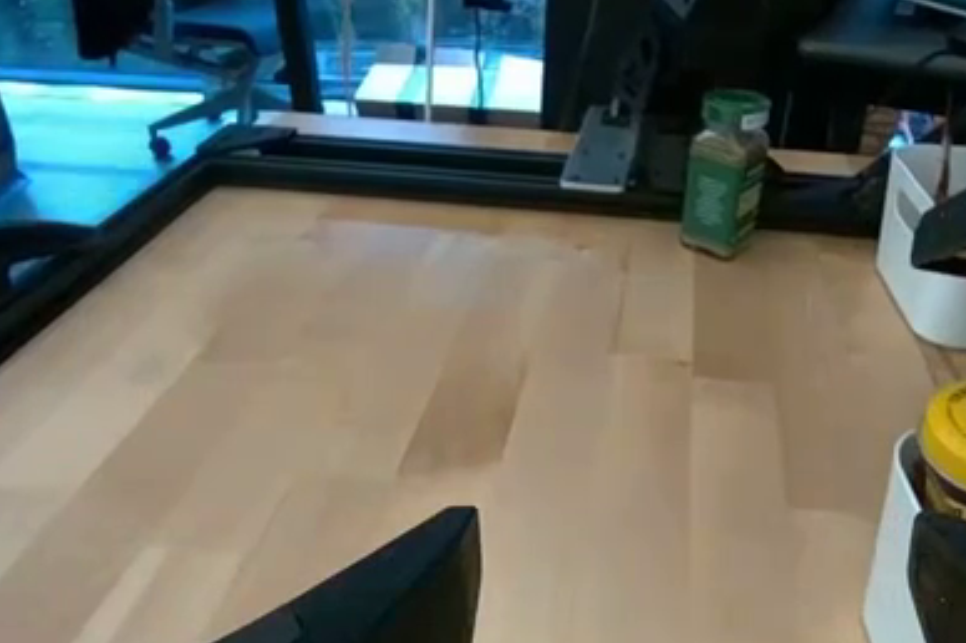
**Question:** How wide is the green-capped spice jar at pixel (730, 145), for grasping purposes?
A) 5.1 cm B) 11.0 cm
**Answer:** A)

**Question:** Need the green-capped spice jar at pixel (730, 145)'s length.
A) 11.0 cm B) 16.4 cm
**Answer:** A)

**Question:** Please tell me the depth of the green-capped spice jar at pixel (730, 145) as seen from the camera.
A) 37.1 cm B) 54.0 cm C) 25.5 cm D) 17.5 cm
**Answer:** B)

